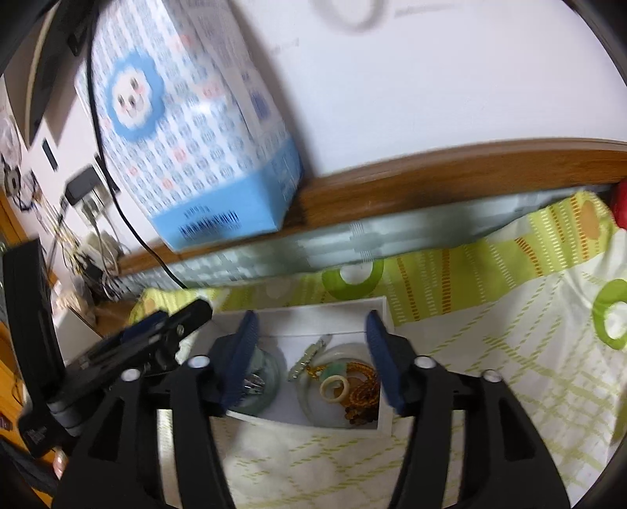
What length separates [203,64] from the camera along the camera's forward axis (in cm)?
10.3

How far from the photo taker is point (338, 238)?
0.886 ft

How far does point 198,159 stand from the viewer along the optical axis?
150 mm

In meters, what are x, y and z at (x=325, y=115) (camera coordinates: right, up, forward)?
(0.013, 0.124, 0.186)

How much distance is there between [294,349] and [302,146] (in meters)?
0.190

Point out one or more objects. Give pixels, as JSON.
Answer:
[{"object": "pale bangle", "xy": [348, 348]}, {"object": "amber bead string", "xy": [366, 387]}, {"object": "small cream ring", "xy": [333, 387]}]

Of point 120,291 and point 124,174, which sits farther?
point 120,291

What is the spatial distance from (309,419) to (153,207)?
9.24 inches

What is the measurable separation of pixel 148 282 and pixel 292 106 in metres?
0.467

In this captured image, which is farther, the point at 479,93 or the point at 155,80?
the point at 479,93

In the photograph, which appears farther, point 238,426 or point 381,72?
point 238,426

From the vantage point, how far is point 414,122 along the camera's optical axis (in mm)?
170

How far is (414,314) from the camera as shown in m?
0.187

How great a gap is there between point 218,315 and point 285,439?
13.4cm

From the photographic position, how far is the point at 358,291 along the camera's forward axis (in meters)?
0.224

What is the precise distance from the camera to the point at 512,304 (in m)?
0.138

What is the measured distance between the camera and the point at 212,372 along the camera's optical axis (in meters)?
0.074

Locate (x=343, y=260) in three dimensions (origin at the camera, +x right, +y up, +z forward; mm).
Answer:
(38, -5, 286)
